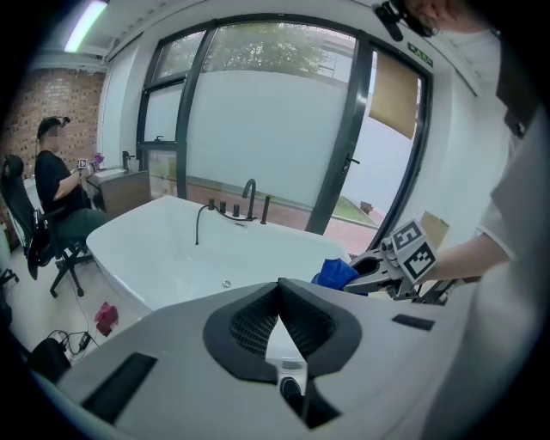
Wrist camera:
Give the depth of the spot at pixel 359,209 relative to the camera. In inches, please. Approx. 47.6 inches.
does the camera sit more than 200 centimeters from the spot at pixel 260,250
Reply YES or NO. NO.
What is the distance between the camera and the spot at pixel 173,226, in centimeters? Approx. 83.8 centimeters.
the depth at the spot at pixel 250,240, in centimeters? Approx. 83.1 centimeters.
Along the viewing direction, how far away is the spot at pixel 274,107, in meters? Approx. 0.891 meters.
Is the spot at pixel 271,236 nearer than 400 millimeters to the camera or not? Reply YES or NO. NO.
